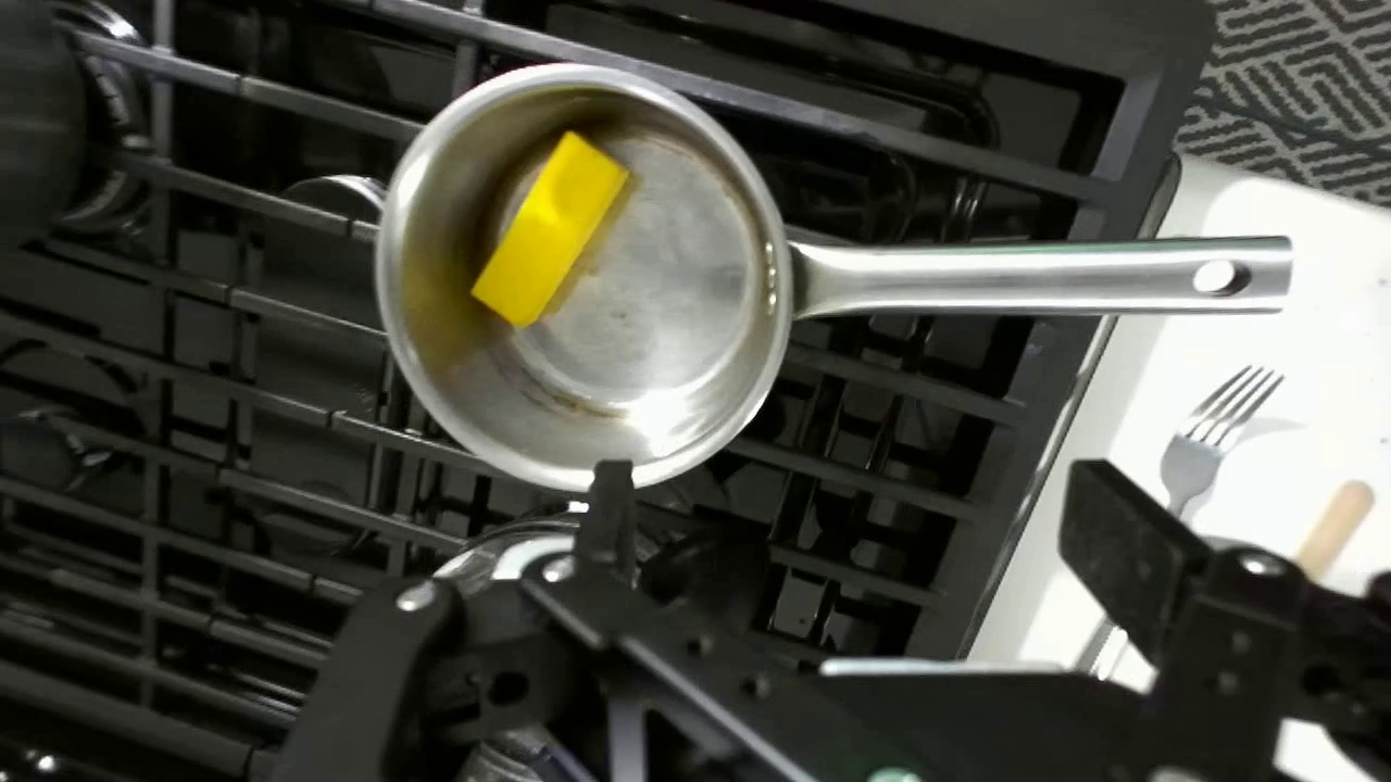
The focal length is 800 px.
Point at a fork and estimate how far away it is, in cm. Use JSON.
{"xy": [1201, 444], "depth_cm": 41.0}
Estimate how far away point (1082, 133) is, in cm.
35.4
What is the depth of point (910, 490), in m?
0.377
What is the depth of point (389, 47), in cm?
37.7
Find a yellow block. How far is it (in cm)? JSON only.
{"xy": [550, 228], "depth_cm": 33.6}
